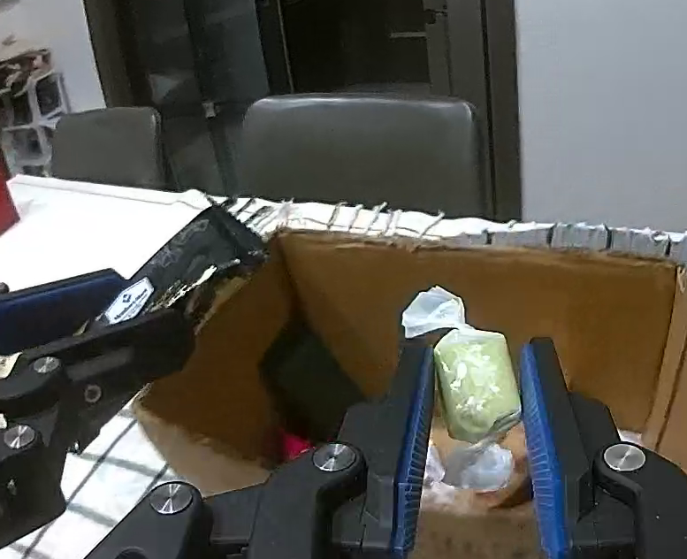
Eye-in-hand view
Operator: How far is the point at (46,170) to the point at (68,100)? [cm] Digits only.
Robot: 31
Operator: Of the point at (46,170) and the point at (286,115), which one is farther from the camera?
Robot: point at (46,170)
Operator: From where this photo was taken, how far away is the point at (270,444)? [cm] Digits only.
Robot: 32
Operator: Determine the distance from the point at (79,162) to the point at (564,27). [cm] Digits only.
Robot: 106
